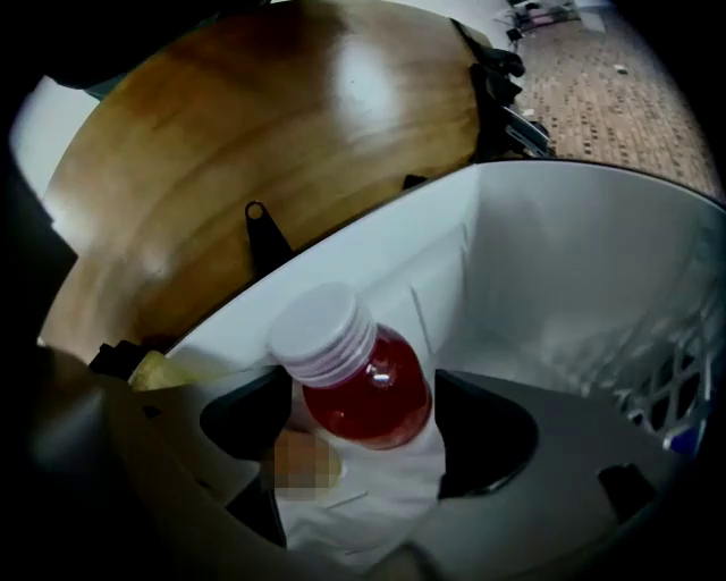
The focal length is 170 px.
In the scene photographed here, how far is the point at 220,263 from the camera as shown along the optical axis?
0.124m

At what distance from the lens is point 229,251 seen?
0.125 metres

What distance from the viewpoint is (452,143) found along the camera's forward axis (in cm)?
16.5

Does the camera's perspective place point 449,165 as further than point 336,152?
Yes

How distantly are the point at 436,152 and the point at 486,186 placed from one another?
0.255ft

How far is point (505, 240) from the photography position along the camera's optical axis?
0.133m

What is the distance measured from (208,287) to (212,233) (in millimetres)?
50

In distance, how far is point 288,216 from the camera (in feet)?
0.441

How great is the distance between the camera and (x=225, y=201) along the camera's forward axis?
110mm

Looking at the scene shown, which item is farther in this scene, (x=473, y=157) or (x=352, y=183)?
(x=473, y=157)

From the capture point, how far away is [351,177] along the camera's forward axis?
14.1cm

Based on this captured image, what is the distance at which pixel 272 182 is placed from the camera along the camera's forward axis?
120 mm

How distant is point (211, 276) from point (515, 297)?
0.295 meters

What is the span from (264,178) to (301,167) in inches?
1.24

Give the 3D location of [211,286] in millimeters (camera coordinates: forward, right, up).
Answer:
(126, -136, 0)

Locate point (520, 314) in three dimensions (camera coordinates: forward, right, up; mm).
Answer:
(144, 170, -30)

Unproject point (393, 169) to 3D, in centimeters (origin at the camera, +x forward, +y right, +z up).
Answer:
(15.2, 3.2, 11.8)

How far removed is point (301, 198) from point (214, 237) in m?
0.081

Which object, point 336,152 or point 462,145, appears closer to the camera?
point 336,152

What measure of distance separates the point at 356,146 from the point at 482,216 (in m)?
0.137

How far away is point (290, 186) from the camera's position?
0.412ft
